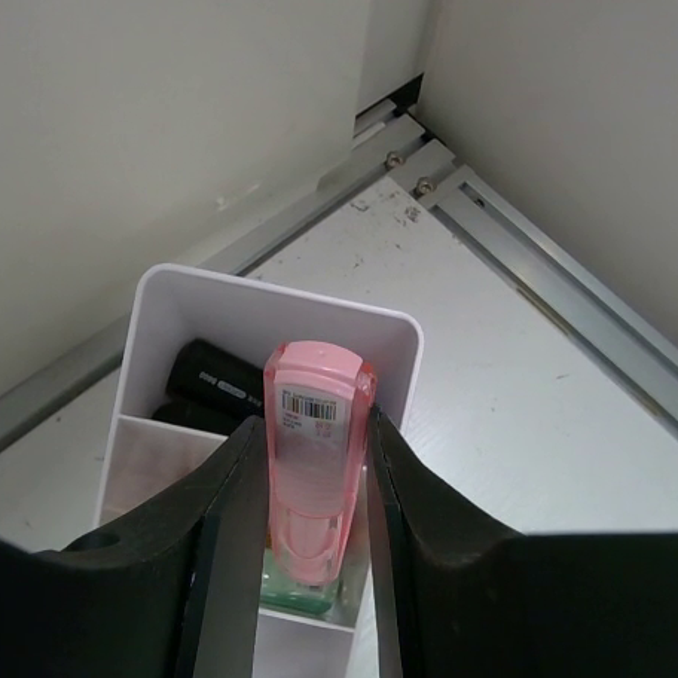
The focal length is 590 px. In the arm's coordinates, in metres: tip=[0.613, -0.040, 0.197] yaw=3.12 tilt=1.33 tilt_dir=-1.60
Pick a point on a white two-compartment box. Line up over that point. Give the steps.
White two-compartment box: at (246, 317)
Spot straight below the gripper: (319, 428)
Gap right in the image ≈ -0.027 m
Gap up in the image ≈ 0.057 m
Image right, in the arm's axes = (cos(yaw), sin(yaw)) = (cos(3.12), sin(3.12)) = (-1.000, 0.022)
Image up, in the arm's axes = (-sin(yaw), cos(yaw)) = (-0.022, -1.000)
Move = gap right × image right + gap up × image up = -0.027 × (-1.000, 0.022) + 0.057 × (-0.022, -1.000) = (0.026, -0.058) m
Goal = tip + move = (0.613, -0.040) + (0.026, -0.058) = (0.639, -0.098) m
Distance to move = √(0.026² + (-0.058)²) = 0.064 m
Lined up to begin with (within 0.02 m)? 0.064 ≥ 0.02, so no
